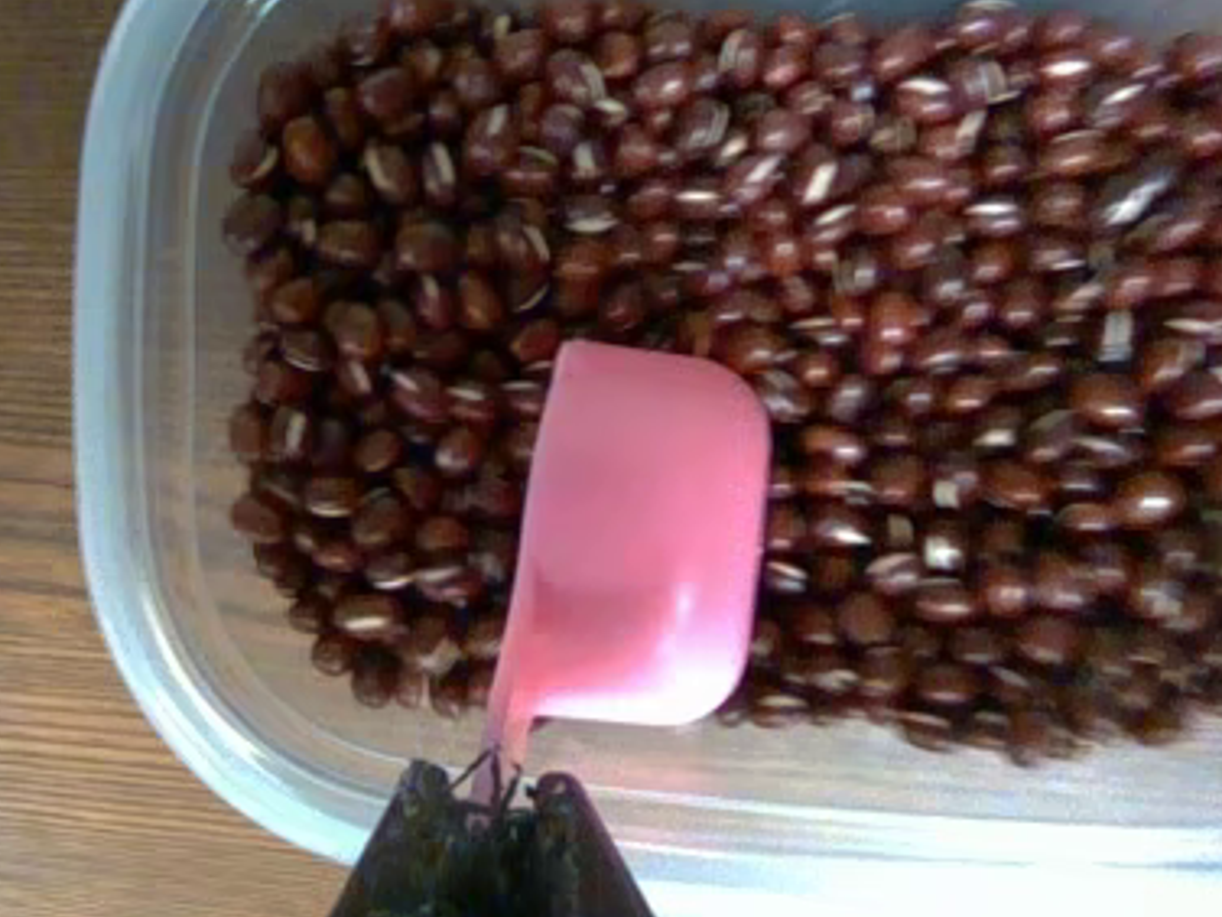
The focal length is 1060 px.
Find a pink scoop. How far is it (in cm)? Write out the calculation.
Pixel: (625, 651)
Edges: (612, 720), (670, 354)
Apparent span = √((670 - 612)² + (720 - 354)²) = 371 px
Real span ≈ 4.2 cm
Depth = focal length · real span / apparent span = 1060 · 4.2 / 371 = 12.0 cm
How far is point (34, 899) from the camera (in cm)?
20.3
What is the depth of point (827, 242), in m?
0.14
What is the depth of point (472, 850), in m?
0.08
